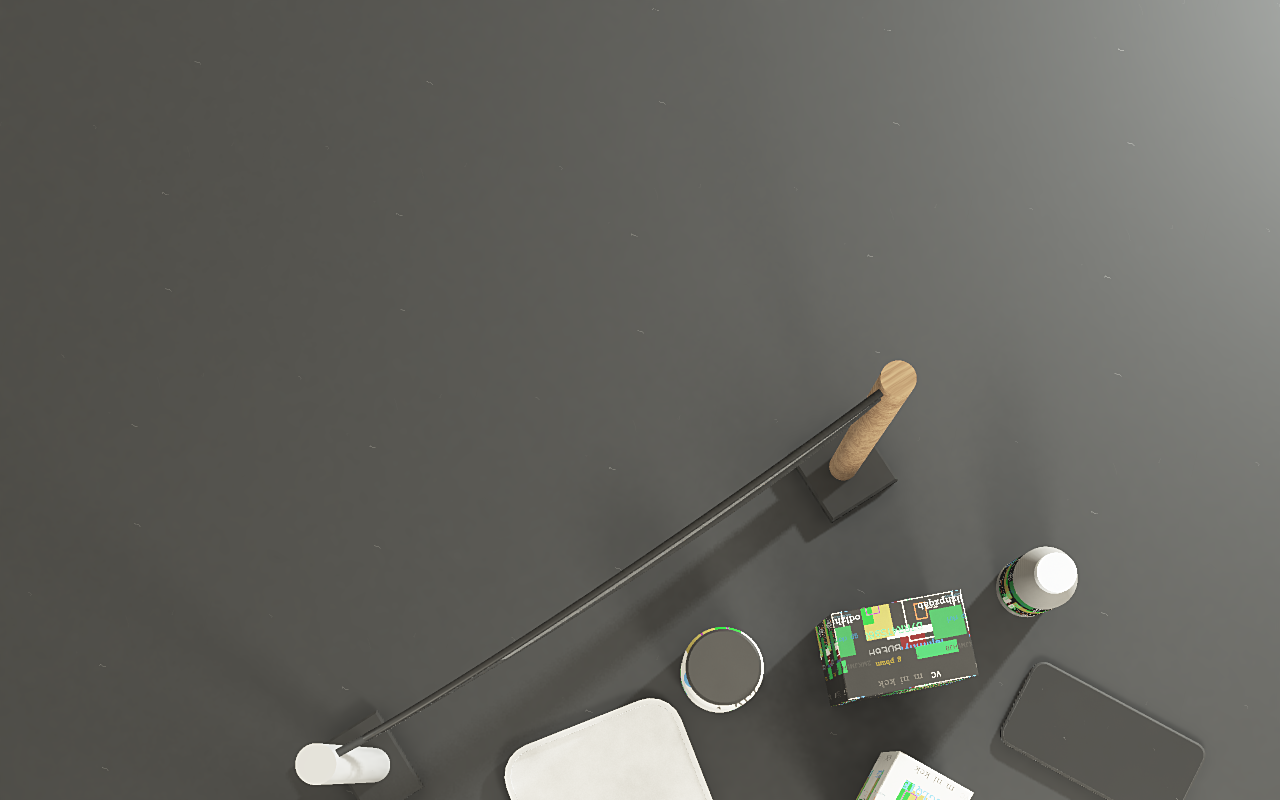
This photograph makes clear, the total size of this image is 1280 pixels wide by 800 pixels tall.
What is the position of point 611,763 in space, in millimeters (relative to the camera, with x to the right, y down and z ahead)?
(-23, 293, 1765)

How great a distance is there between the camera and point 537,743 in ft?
5.779

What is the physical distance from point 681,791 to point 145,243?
2.099 feet

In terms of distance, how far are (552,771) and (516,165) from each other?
1.664 feet

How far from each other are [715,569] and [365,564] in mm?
287

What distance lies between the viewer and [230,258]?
184.0cm

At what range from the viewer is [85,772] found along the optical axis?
1770 mm

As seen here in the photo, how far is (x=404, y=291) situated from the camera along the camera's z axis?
1.835 meters

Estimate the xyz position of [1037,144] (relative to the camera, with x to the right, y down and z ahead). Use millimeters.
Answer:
(337, -216, 1853)

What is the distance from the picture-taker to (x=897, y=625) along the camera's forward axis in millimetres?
1623

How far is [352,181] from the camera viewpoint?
1.851 m

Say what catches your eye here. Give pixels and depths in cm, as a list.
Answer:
- bottle (1037, 582): 165.8 cm
- jar (721, 669): 166.2 cm

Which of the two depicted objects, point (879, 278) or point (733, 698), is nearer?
point (733, 698)

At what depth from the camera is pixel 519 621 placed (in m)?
1.788

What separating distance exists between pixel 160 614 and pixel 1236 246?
0.945 metres

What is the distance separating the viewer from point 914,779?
1.632m
